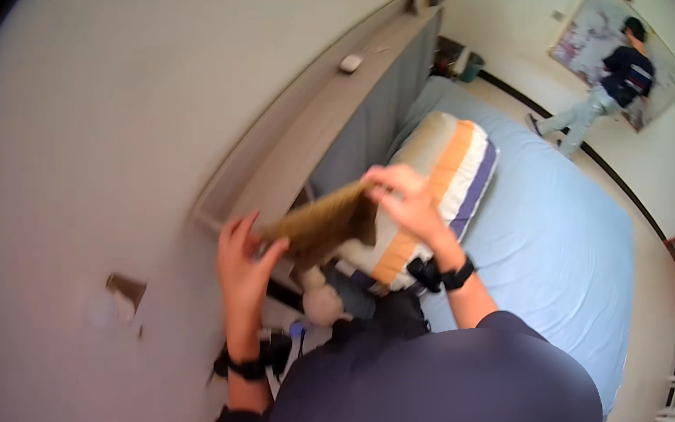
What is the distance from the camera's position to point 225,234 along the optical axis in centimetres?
32.6

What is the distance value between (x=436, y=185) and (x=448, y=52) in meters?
1.174

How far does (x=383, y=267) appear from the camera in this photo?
79.4cm

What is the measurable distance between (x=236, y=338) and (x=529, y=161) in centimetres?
151.2

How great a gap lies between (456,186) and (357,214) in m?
0.667

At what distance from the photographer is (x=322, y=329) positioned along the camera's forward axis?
84.2 cm

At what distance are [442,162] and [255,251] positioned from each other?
0.810m

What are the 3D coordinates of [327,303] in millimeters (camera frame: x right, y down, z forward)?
(-31, 284, 808)

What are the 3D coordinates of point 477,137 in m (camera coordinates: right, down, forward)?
(0.555, -0.312, 0.966)

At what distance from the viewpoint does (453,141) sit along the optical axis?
966mm

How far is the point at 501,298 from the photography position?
89.0 centimetres

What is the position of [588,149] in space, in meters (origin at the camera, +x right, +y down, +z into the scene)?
(2.160, -0.641, 1.572)

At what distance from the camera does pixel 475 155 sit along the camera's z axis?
957mm

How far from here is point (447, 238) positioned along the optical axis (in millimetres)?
349

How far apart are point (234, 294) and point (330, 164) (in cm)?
40.5

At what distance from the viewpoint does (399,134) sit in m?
1.159

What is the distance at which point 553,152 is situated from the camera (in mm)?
1285

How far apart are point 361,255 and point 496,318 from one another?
1.623 ft
